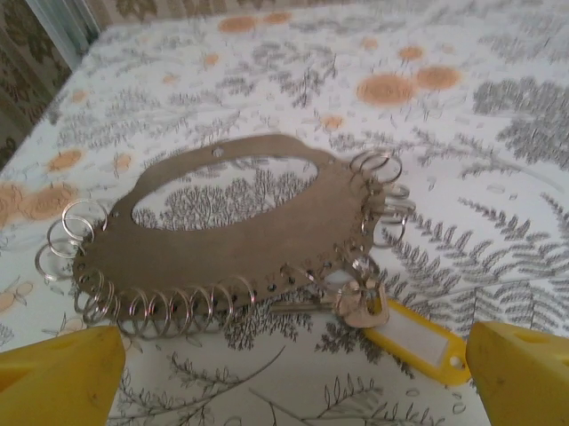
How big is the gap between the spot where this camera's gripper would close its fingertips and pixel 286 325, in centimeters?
6.6

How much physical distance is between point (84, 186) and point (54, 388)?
7.37 inches

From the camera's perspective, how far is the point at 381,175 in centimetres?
20.5

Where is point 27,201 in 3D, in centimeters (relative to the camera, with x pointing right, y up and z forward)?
(-17.0, 0.8, 22.4)

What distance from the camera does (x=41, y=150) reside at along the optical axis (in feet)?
0.837

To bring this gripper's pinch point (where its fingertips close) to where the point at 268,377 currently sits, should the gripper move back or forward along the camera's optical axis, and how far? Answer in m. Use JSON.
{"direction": "forward", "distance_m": 0.051}

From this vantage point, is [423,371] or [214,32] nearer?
[423,371]

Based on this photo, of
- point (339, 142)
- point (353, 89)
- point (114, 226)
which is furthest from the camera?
point (353, 89)

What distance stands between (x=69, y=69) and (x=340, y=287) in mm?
436

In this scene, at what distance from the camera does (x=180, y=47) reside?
32.9cm

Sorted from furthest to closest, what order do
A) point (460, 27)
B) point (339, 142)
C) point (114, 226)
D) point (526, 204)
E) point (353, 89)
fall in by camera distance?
point (460, 27), point (353, 89), point (339, 142), point (114, 226), point (526, 204)

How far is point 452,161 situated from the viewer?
206 millimetres

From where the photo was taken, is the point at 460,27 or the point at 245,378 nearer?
the point at 245,378

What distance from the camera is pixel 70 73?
416 mm

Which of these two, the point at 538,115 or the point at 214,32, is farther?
the point at 214,32

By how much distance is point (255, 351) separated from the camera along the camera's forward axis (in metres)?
0.151

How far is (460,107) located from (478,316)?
0.486ft

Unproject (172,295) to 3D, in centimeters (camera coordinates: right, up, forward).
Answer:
(-5.7, -4.0, 17.1)

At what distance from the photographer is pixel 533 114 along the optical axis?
0.731 feet

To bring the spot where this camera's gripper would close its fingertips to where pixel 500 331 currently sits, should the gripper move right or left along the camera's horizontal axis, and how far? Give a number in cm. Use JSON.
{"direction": "right", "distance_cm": 4.8}

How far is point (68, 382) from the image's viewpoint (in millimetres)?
73

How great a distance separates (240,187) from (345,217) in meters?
0.067

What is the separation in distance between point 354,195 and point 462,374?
0.332ft

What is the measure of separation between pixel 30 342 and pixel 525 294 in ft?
0.762

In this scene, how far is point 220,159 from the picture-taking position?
22.9 centimetres

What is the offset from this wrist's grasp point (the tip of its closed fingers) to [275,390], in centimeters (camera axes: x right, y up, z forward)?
(-0.7, -3.8, 4.8)

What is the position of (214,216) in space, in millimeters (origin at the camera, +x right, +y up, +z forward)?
(-42, -2, 199)
